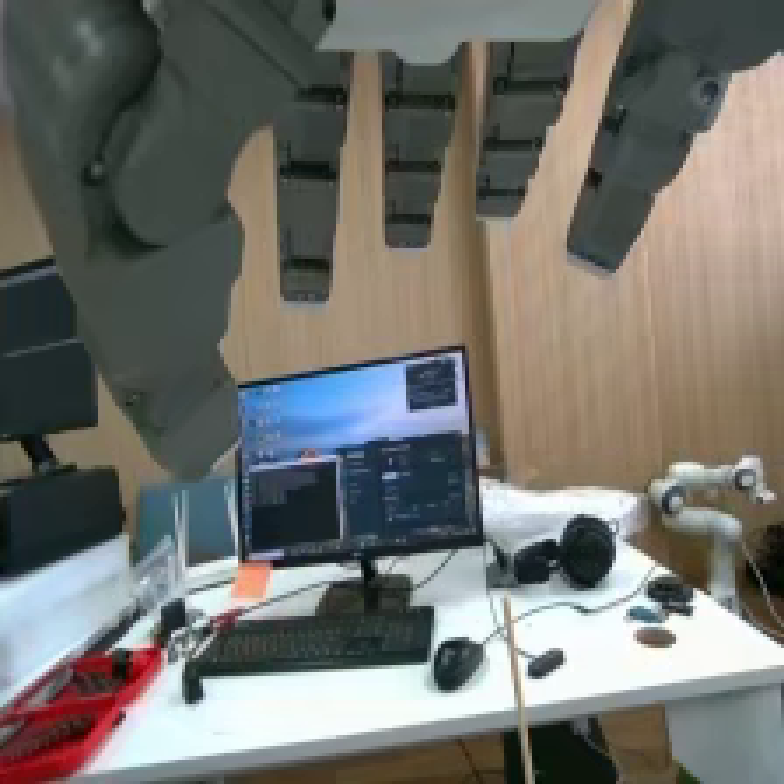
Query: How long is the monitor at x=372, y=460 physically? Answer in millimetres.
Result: close to 525 mm
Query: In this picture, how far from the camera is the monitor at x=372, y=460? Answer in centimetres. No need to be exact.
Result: That's 105 cm.
